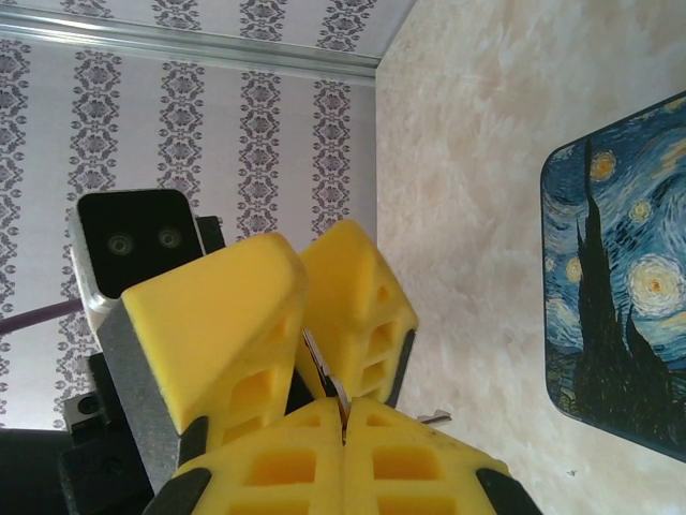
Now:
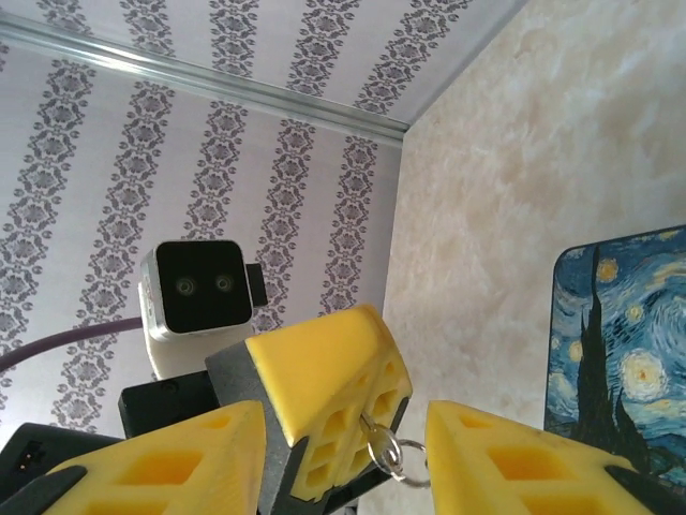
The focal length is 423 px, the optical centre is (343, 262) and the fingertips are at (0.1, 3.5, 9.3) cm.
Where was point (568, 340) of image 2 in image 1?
[564, 259]
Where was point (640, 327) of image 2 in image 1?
[648, 228]
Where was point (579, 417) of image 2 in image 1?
[584, 346]
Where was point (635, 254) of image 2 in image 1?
[635, 139]
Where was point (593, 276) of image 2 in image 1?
[586, 176]
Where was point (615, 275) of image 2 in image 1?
[613, 169]
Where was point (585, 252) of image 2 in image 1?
[575, 150]
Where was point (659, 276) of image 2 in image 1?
[668, 159]
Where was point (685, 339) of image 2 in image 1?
out of view
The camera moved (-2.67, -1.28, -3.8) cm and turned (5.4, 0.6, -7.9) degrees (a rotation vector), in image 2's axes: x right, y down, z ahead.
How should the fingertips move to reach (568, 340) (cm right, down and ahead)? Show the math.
Match in image 1: (564, 259)
Lens distortion: small, but the shift is too small to rely on once the turn is undone
Estimated depth ~ 23.7 cm
Right of the camera ~ 12.8 cm
Down from the camera ~ 4.4 cm
Offset = (right, down, depth) - fingertips = (12.8, 4.4, 23.7) - (0.1, 3.5, 9.3) = (12.7, 0.9, 14.4) cm
Between the fingers? no
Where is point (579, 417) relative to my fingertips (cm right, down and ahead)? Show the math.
Match in image 1: (584, 346)
Lens distortion: small, but the shift is too small to rely on once the turn is undone
Estimated depth ~ 22.1 cm
Right of the camera ~ 12.5 cm
Down from the camera ~ 8.2 cm
Offset = (right, down, depth) - fingertips = (12.5, 8.2, 22.1) - (0.1, 3.5, 9.3) = (12.4, 4.7, 12.8) cm
Between the fingers? no
